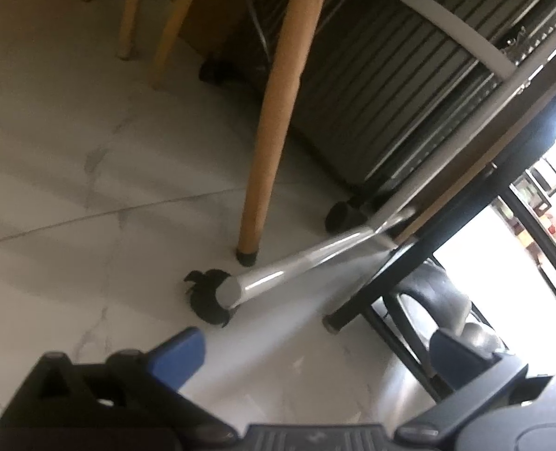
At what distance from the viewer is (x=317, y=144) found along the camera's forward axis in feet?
1.787

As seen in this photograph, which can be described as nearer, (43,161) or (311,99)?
(43,161)

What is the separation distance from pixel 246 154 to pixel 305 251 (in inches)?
11.65

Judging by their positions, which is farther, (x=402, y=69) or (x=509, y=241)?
(x=509, y=241)

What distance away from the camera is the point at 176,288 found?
33.4 centimetres

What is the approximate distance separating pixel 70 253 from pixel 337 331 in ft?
1.048

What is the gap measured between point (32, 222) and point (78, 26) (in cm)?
59.9

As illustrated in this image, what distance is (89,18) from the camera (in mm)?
657

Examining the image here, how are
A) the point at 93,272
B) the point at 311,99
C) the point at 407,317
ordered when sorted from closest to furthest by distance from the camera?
the point at 93,272, the point at 407,317, the point at 311,99

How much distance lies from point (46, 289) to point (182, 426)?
26.5cm

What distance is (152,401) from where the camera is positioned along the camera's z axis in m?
0.068

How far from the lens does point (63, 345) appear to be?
0.229 metres

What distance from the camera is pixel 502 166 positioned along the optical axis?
0.865ft

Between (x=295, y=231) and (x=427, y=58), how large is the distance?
0.321 m

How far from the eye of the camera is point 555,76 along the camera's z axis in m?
0.404

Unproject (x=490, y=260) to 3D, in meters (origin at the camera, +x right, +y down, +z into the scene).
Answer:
(0.823, 0.125, 1.165)

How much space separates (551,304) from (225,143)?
81.70 inches

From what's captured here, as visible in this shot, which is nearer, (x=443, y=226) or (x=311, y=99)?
(x=443, y=226)

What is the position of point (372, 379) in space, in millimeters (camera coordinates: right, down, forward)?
(114, 190, 387)

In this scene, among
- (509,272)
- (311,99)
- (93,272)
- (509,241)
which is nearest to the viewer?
(93,272)

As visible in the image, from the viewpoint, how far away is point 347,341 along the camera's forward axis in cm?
41.4

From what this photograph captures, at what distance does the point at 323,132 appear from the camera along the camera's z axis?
535mm

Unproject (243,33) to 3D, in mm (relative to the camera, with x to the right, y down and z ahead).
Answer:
(-77, -385, 619)
